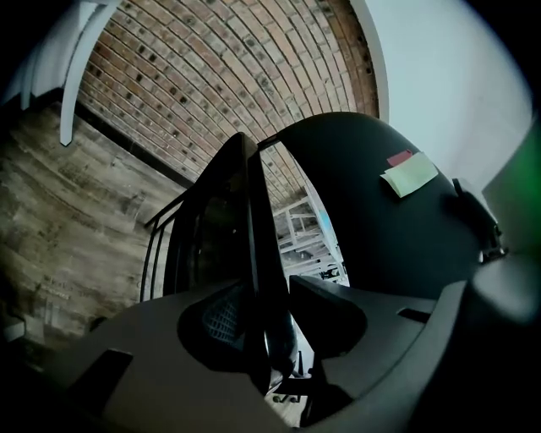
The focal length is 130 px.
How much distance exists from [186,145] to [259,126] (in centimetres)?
43.4

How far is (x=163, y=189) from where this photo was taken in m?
0.670

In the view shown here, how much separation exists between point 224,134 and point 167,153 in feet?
1.232

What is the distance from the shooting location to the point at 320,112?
566 mm

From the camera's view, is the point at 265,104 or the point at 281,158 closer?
the point at 265,104

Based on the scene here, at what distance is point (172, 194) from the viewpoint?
0.715m

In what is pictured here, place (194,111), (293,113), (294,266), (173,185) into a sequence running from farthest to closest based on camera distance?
(294,266), (173,185), (293,113), (194,111)

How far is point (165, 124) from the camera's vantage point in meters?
0.473

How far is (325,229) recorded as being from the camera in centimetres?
81.1

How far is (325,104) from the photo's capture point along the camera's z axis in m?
0.531

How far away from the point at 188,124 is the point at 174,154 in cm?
21.3

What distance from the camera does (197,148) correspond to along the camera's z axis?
0.634 metres

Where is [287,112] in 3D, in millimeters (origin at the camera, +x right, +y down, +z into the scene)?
(94, -539, 557)

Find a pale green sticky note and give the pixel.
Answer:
(411, 176)

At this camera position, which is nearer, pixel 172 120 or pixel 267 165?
pixel 172 120

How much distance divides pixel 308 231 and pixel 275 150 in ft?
2.047

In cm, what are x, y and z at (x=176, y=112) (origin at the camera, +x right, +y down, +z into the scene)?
(-46.5, -51.3, 44.3)

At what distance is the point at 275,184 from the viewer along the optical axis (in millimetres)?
984
